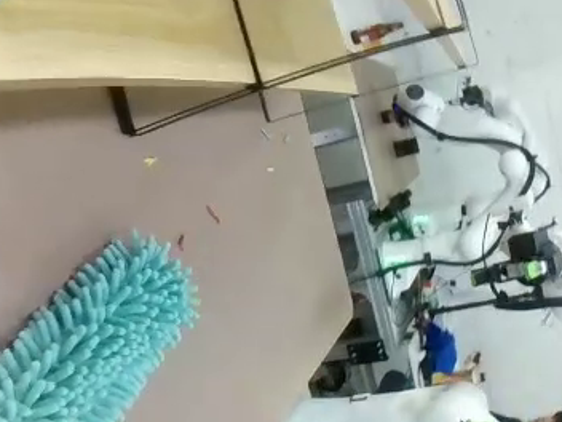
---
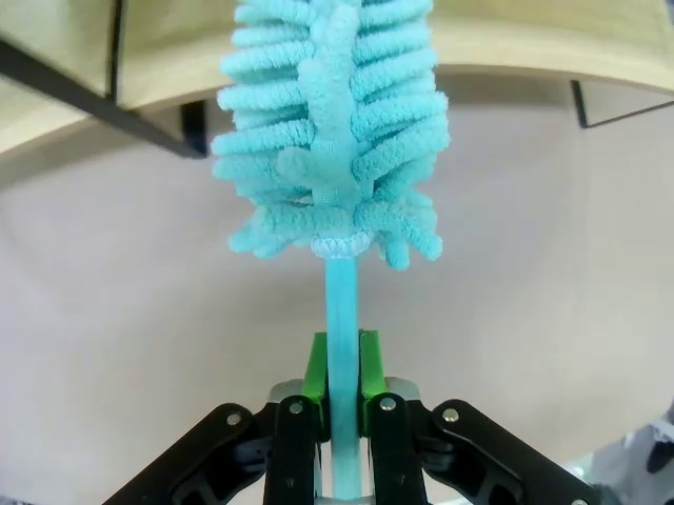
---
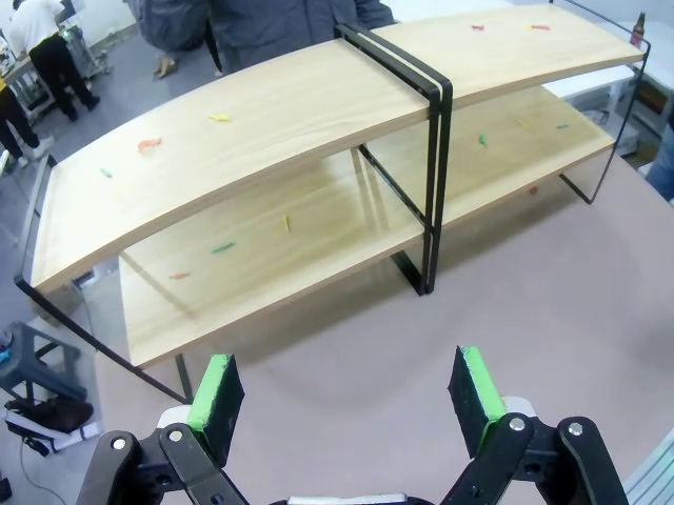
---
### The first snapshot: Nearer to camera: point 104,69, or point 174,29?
Point 104,69.

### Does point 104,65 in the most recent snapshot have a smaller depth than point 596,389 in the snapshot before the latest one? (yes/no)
No.

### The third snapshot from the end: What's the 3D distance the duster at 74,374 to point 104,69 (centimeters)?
22.8 centimeters.

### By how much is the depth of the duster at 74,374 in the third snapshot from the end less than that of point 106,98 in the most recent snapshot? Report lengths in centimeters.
247.9 centimeters.

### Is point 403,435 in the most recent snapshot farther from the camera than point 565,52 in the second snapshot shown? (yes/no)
Yes.

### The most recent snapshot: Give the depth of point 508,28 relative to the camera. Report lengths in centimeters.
40.5 centimeters.

